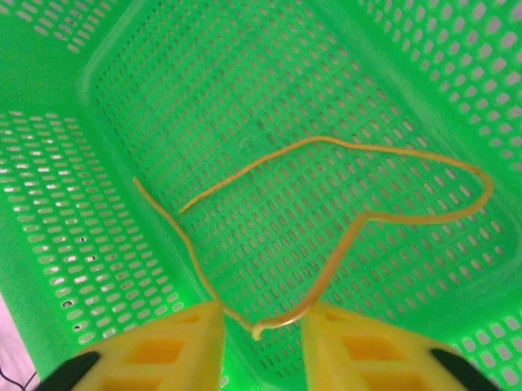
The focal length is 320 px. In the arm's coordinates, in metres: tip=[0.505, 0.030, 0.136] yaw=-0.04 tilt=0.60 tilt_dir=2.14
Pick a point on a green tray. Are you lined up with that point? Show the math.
Green tray: pixel (106, 244)
Spot straight below the gripper: (328, 257)
Error right in the image ≈ -0.135 m
Error up in the image ≈ 0.009 m
Image right, in the arm's axes = (cos(yaw), sin(yaw)) = (cos(-0.04), sin(-0.04)) = (0.999, -0.040)
Image up, in the arm's axes = (-sin(yaw), cos(yaw)) = (0.040, 0.999)
Move = error right × image right + error up × image up = -0.135 × (0.999, -0.040) + 0.009 × (0.040, 0.999) = (-0.135, 0.014) m
Goal = tip + move = (0.505, 0.030) + (-0.135, 0.014) = (0.370, 0.044) m
Distance to move = √((-0.135)² + 0.014²) = 0.136 m
Lined up (within 0.02 m)? 0.136 ≥ 0.02, so no
